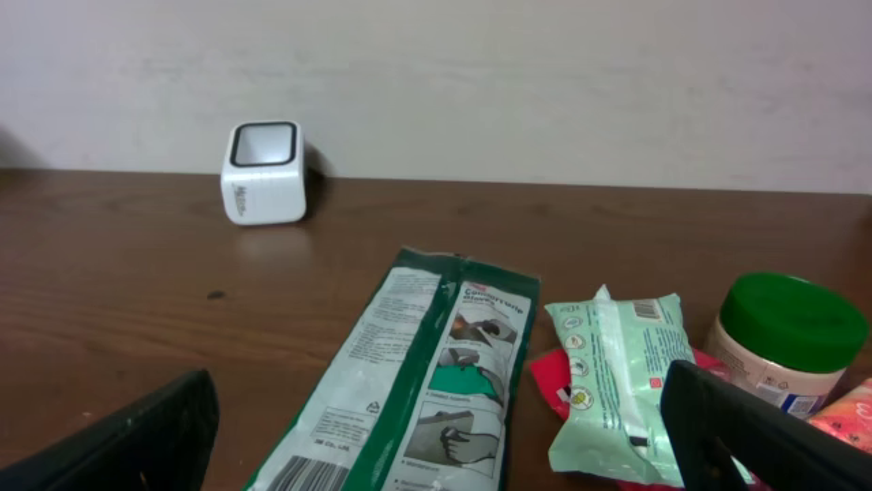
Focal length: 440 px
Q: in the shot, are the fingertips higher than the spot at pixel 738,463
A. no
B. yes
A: B
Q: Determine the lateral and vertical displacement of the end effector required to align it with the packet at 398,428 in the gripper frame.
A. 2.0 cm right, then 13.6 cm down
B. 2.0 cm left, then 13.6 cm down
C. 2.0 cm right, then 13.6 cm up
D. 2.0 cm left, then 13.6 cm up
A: B
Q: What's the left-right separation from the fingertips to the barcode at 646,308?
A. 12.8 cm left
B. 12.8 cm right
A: B
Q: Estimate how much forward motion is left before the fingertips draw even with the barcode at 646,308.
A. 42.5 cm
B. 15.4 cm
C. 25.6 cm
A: B
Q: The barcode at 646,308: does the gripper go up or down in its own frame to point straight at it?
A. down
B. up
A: A
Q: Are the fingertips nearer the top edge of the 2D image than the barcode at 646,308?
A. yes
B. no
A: B
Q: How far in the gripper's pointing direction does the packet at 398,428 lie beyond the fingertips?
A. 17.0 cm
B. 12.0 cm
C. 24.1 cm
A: B
